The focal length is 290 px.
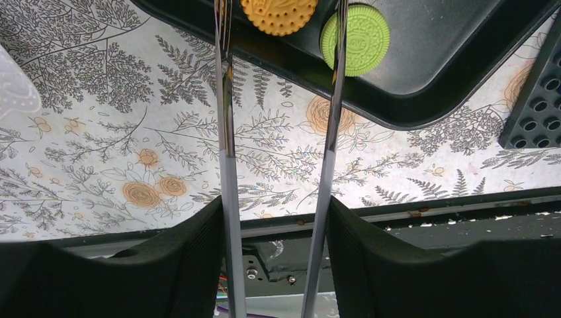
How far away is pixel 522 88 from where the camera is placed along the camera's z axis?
20.5cm

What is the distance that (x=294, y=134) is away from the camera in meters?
0.242

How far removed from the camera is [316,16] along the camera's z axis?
18.4 centimetres

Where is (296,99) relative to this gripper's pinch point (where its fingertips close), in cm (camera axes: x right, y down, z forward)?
(1.4, -6.7, 7.3)

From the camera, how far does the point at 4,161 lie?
28.3 centimetres

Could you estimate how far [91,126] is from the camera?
0.250 m

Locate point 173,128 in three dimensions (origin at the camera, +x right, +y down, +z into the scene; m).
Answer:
(-0.094, -0.029, 0.246)

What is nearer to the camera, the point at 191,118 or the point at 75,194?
the point at 191,118

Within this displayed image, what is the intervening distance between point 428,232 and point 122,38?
0.336 m

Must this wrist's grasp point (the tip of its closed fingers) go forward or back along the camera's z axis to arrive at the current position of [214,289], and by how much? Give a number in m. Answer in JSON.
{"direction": "back", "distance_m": 0.043}

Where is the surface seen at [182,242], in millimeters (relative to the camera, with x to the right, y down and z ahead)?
(-29, 23, 83)

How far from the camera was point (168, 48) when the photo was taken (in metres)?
0.203

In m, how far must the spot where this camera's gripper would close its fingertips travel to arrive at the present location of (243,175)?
0.129

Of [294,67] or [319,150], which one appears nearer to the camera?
[294,67]

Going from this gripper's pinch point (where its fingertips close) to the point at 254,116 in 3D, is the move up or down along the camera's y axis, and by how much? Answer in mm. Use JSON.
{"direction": "up", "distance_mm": 56}

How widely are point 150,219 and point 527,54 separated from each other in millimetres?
371

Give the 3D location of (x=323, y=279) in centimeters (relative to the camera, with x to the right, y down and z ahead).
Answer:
(5.5, 15.4, 37.3)

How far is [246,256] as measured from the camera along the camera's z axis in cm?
35.2

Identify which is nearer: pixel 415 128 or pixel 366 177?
pixel 415 128

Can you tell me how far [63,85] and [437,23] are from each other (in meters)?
0.282

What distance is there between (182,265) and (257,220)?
0.246 metres

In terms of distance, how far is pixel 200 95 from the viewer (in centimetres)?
22.5

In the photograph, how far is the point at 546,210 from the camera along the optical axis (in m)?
0.278

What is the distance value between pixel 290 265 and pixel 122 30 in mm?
302

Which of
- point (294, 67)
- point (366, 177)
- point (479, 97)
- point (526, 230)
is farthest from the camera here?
point (526, 230)

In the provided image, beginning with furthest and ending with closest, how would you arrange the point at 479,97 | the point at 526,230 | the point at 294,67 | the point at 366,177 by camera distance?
the point at 526,230 > the point at 366,177 > the point at 479,97 > the point at 294,67

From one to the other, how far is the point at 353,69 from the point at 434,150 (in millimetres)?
109
